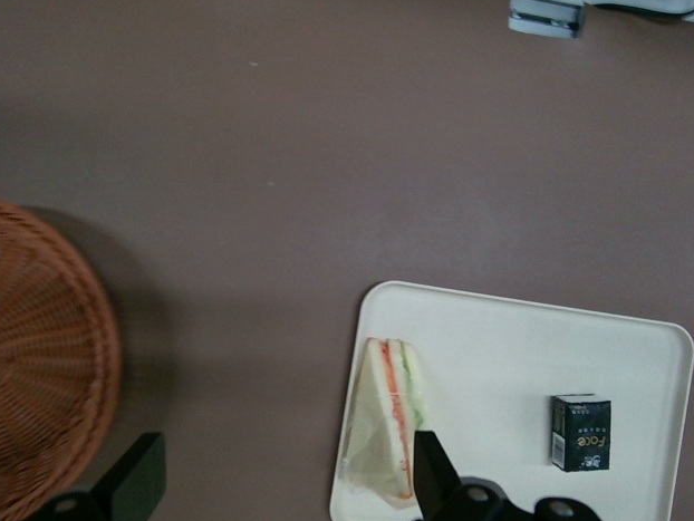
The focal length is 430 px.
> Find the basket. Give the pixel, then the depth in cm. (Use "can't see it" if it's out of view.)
(x=46, y=358), 39.5 cm
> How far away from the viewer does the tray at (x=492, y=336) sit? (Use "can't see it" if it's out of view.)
45.4 cm
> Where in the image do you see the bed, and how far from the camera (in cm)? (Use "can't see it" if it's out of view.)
can't see it
